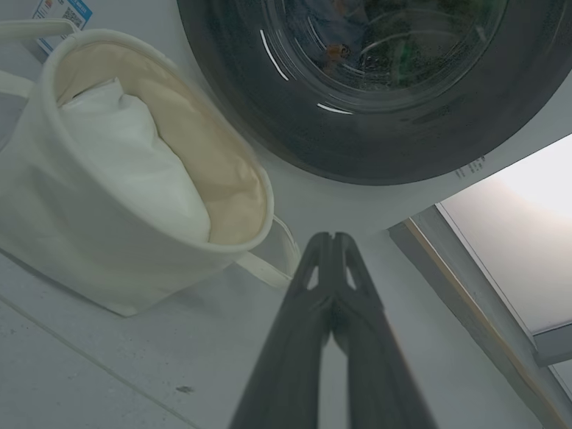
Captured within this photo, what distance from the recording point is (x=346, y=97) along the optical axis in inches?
19.98

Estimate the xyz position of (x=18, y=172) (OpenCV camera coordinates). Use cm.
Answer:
(-25.8, -4.1, 38.2)

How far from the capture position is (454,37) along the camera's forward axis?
1.413 ft

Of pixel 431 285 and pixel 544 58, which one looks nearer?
pixel 544 58

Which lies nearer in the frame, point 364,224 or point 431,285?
point 364,224

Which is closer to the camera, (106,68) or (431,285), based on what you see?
(106,68)

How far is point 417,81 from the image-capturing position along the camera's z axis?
47.0 cm

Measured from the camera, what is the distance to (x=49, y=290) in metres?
0.48

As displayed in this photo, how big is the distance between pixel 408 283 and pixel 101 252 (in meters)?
1.08

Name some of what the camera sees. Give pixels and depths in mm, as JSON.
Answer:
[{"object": "clothes", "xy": [321, 17], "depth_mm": 549}]

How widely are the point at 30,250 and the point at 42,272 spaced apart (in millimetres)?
38

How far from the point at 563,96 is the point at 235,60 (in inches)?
16.60

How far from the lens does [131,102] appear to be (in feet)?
1.78

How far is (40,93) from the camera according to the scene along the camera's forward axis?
1.152 ft

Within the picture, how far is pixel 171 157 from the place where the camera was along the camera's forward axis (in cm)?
58.3

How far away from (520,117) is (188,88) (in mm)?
453

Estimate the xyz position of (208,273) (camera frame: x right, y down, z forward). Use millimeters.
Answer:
(-96, 74, 478)

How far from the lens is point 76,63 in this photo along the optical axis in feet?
1.45
